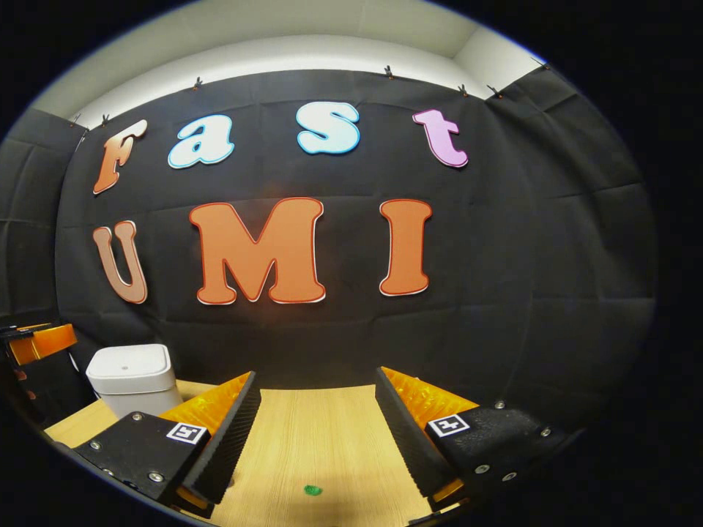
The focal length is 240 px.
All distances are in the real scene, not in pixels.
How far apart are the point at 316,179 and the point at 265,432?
30.44 inches

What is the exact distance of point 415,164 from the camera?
0.65 m

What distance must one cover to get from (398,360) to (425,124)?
899 millimetres

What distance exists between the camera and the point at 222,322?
1.987ft

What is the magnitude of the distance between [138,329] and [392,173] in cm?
98.0

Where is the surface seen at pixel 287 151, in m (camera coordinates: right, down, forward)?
(-0.167, -0.365, 0.586)

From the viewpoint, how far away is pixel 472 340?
2.444 feet

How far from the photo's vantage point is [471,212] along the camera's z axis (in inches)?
27.53

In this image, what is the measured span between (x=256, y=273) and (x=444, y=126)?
0.84m

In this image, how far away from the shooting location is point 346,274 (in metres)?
0.65

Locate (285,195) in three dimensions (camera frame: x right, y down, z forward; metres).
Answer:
(-0.173, -0.212, 0.598)

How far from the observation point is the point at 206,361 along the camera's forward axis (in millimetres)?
606

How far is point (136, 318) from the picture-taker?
19.89 inches

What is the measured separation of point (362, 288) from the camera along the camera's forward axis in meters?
0.66

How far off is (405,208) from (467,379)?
30.00 inches

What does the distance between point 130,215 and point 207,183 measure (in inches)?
11.35

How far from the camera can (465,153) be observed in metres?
0.69

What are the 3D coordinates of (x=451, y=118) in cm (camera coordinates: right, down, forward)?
(40.9, -60.8, 67.5)
